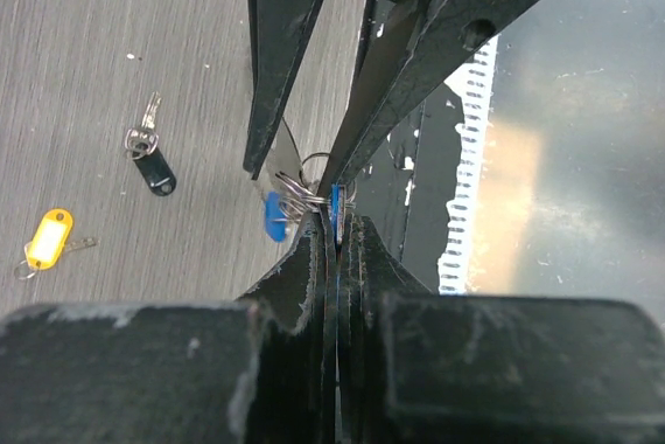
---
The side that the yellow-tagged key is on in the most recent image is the left.
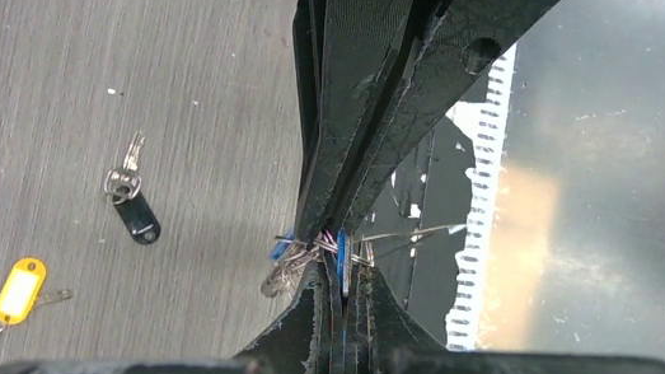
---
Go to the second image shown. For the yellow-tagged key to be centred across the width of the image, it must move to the right.
